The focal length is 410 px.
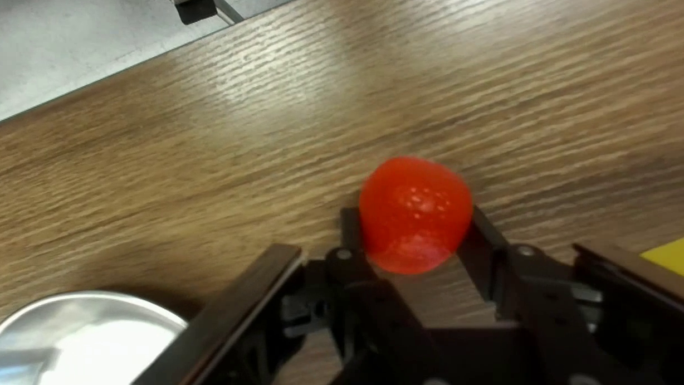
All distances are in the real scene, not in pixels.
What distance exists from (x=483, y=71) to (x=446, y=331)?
116mm

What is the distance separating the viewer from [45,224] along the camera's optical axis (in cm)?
19.9

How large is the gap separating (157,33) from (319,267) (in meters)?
0.914

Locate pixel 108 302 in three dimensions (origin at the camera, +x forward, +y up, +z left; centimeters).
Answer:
(18.5, -4.9, 10.5)

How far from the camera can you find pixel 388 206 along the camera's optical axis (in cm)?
14.7

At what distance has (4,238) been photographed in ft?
0.660

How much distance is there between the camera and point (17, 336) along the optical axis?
19.2 centimetres

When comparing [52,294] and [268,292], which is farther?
[52,294]

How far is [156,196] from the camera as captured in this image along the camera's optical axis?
0.191 m

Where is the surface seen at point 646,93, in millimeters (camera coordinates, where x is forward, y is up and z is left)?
(164, 40, -122)

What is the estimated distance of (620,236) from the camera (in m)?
0.173

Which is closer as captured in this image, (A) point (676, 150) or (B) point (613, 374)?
(B) point (613, 374)

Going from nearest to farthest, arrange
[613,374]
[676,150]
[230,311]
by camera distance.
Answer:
[613,374] → [230,311] → [676,150]

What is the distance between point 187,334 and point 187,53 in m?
0.135

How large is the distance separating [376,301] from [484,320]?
4.40 inches

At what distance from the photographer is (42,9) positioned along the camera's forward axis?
887mm

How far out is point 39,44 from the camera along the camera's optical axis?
899mm

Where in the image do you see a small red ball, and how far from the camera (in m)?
[415,215], 0.144 m
